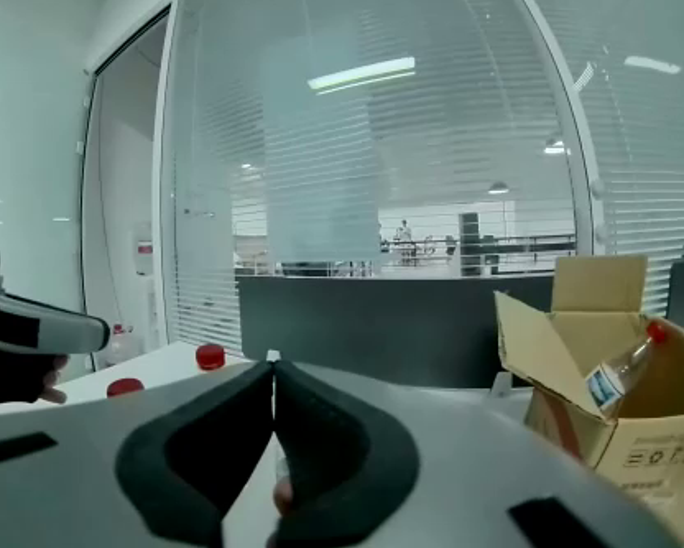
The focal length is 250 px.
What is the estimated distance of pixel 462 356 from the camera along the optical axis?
1.754 feet

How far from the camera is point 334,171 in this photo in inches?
24.22

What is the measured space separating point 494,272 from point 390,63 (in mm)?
567

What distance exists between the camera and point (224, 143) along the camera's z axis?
0.661m

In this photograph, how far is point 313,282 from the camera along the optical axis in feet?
1.929

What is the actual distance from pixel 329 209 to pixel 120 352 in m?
1.858

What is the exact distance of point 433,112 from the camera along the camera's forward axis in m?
0.531

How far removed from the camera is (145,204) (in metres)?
1.626

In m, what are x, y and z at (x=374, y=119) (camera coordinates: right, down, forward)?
(0.098, -0.382, 0.567)

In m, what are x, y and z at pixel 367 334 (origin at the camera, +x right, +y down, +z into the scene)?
(0.059, 0.137, 0.575)

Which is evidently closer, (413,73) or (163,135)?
(413,73)

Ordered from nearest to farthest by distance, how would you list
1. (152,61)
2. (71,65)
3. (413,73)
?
1. (413,73)
2. (71,65)
3. (152,61)

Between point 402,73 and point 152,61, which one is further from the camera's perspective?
point 152,61

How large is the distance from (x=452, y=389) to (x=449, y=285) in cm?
23.5

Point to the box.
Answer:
(640, 402)

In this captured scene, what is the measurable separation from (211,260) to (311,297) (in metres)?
0.394

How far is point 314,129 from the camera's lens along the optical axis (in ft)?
1.979

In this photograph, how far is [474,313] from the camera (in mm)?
518
